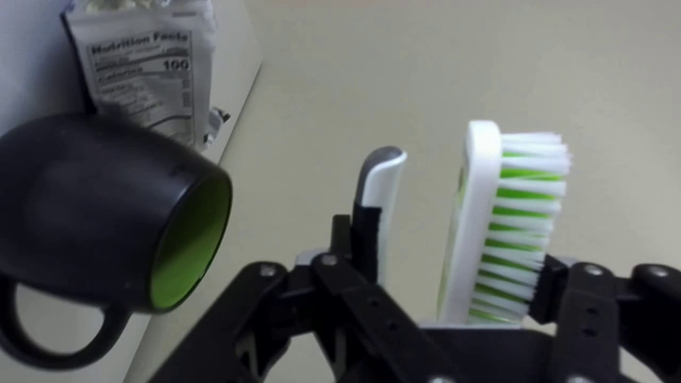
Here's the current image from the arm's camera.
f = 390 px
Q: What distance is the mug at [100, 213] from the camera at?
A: The camera is 181 mm from the mug at [100, 213].
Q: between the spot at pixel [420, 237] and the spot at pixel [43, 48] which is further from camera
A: It would be the spot at pixel [420, 237].
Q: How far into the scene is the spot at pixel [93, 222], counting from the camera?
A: The spot at pixel [93, 222] sits about 180 mm away.
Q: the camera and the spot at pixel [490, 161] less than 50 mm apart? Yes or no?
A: No
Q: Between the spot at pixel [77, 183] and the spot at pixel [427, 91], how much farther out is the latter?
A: The spot at pixel [427, 91] is farther by 358 mm.
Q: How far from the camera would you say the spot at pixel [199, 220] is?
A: Looks like 241 mm.
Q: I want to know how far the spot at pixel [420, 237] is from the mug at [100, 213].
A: Somewhere around 386 mm.
